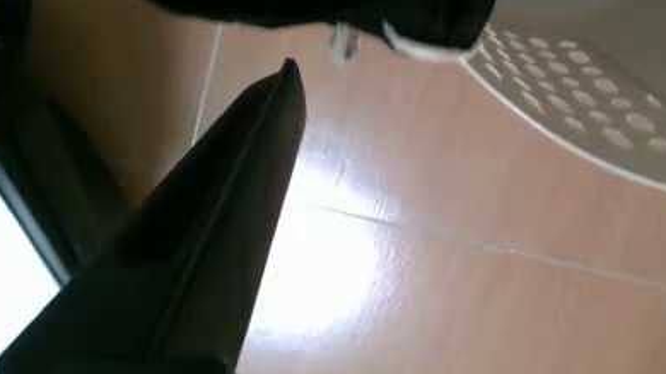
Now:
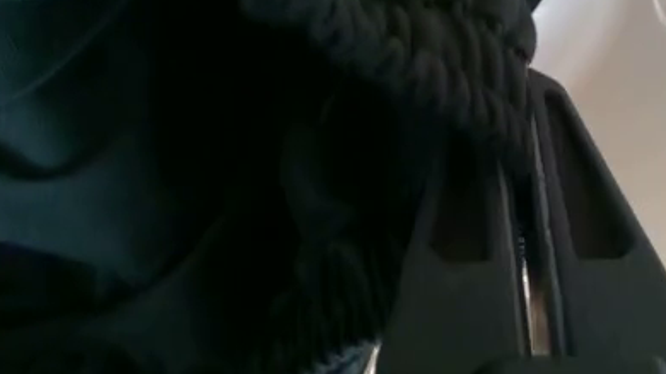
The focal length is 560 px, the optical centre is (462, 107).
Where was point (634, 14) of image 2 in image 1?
out of view
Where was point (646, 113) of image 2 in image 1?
out of view
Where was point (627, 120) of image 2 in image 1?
out of view
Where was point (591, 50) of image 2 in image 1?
out of view
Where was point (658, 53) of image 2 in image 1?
out of view
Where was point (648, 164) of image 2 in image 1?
out of view
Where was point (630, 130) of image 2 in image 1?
out of view
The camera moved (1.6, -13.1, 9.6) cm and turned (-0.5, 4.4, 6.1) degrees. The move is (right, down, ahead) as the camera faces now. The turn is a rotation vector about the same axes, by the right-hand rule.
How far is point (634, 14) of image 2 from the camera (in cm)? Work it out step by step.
Match in image 1: out of view, so can't triangulate
Depth ≈ 49.5 cm
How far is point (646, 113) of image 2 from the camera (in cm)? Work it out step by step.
Match in image 1: out of view, so can't triangulate
Depth ≈ 44.5 cm
